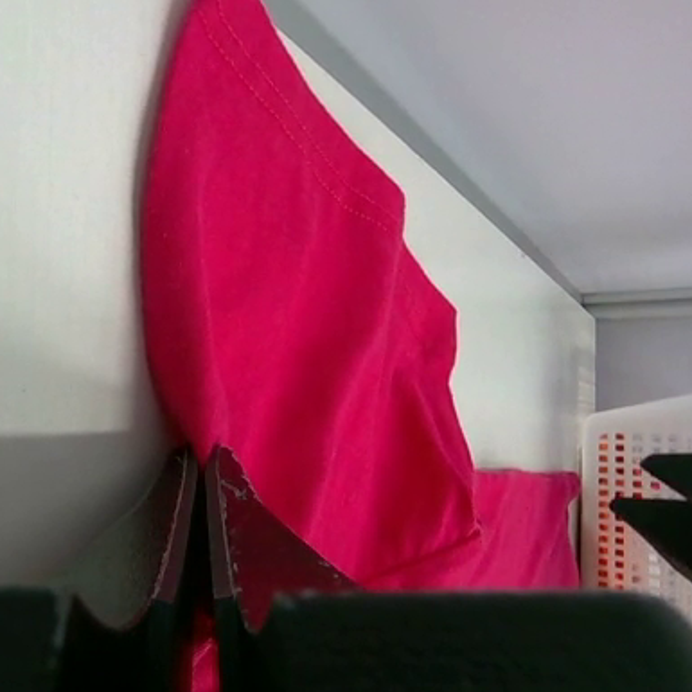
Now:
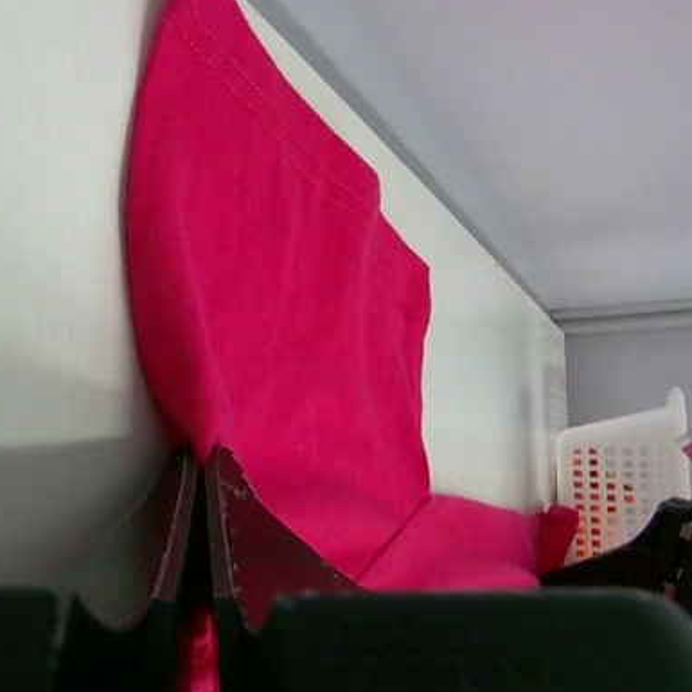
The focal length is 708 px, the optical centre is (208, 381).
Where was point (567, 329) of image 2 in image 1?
[597, 314]
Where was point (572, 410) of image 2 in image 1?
[600, 393]
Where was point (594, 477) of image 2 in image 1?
[619, 462]
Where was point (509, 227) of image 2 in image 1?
[540, 214]
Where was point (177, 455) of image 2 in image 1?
on the gripper
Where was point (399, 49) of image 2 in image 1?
[429, 44]
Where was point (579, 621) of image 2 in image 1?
on the gripper
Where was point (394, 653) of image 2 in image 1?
on the gripper
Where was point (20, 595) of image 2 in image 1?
on the gripper
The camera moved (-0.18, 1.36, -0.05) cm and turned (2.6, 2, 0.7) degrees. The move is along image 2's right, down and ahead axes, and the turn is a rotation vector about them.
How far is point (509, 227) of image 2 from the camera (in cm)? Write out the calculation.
In image 1: (540, 214)
Lens distortion: small
With the camera's turn undone = (540, 214) rotated by (-2.6, -2, -0.7) degrees = (506, 246)
Shift in y = 246 - 227 = 19 px
Pixels from centre = 246 - 381 = -135 px
Depth = (focal length · move down - pixels from centre · move ahead) / shift = (708 · 1.36 - (-135) · (-0.05)) / 19 = (962.88 - 6.75) / 19 = 956.13 / 19 = 50.3 cm
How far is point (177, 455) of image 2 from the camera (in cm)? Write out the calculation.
In image 1: it moves with the camera, so can't triangulate
Depth ≈ 13.6 cm
